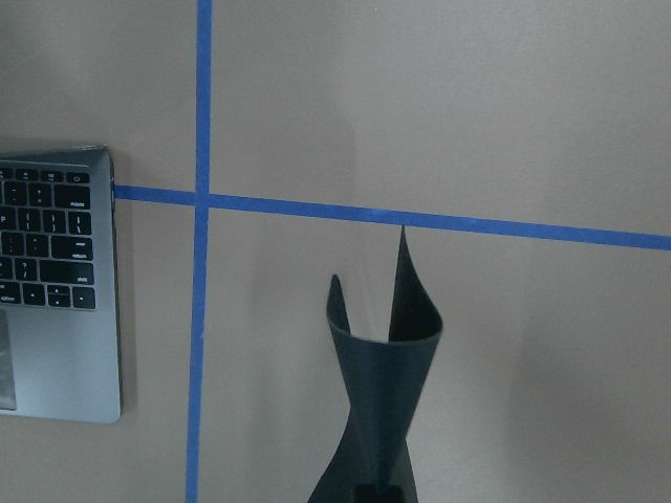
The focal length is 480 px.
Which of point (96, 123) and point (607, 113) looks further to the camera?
point (96, 123)

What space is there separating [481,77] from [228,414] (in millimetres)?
310

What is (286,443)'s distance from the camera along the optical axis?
0.383 meters

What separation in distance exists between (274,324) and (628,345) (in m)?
0.260

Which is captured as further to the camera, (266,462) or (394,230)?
(266,462)

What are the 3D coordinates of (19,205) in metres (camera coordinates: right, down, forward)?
(-0.228, -0.032, 0.347)

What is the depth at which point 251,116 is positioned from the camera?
0.333 metres

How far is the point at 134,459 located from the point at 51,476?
0.248 ft

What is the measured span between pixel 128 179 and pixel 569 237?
12.42 inches

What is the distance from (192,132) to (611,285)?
31.5 cm

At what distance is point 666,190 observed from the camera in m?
0.327

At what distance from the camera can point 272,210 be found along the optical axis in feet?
1.133

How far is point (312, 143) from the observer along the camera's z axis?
1.097 ft

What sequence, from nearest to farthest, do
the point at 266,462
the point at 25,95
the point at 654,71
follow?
the point at 654,71 → the point at 25,95 → the point at 266,462

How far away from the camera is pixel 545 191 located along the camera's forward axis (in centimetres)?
33.2

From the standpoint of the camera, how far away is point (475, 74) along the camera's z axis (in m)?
0.319

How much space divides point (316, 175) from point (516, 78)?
0.148 meters

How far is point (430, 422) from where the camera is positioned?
1.222 feet

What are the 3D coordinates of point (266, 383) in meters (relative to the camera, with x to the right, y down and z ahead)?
(-0.053, 0.103, 0.373)

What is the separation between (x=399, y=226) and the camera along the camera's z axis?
0.342m

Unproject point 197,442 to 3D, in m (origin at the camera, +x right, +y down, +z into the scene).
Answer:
(-0.111, 0.155, 0.388)

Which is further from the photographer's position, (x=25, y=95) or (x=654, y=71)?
(x=25, y=95)

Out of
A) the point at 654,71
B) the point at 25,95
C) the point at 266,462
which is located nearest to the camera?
the point at 654,71
